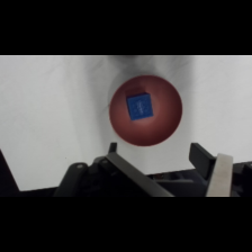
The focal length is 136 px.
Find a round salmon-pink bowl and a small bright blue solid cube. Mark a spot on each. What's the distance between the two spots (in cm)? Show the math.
Round salmon-pink bowl: pixel (164, 125), depth ≈ 36.7 cm
Small bright blue solid cube: pixel (139, 106), depth ≈ 34.9 cm
Offset in the image plane ≈ 8.4 cm
Depth offset = 36.7 - 34.9 = 1.8 cm
Total distance = √(offset in the image plane² + depth offset²) = √(8.4² + 1.8²) = 8.6 cm
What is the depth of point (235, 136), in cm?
40.5
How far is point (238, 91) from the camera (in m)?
0.364
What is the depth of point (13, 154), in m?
0.424
